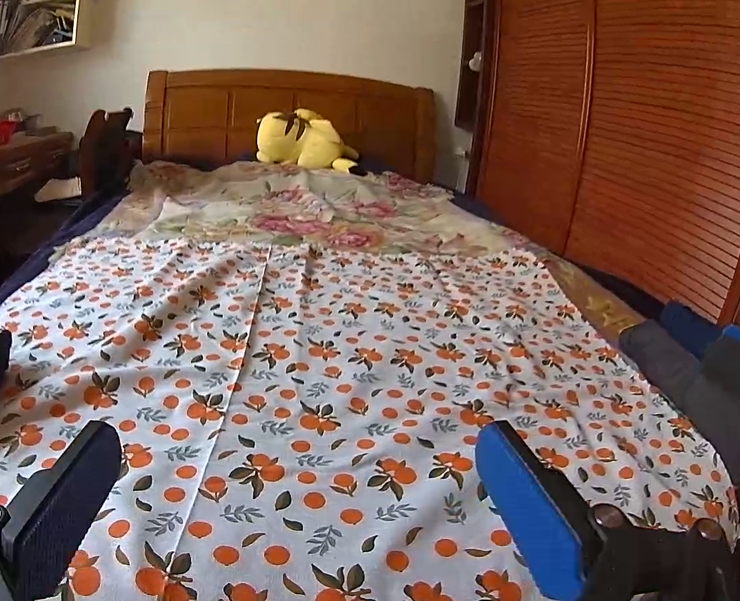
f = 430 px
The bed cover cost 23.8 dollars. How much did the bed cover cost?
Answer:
The bed cover cost 23.8 dollars.
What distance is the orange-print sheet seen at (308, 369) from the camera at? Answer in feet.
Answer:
1.8
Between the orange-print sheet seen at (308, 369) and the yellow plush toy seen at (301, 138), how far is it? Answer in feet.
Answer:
4.6
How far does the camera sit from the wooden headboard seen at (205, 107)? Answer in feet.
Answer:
5.4
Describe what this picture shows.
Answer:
Two gripper fingers are held over a bed covered with patterned cloths, with a yellow plush toy by the wooden headboard and reddish-brown slatted doors on the right.
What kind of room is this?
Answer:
It is a bedroom.
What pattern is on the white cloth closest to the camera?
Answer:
Orange fruits and leaves
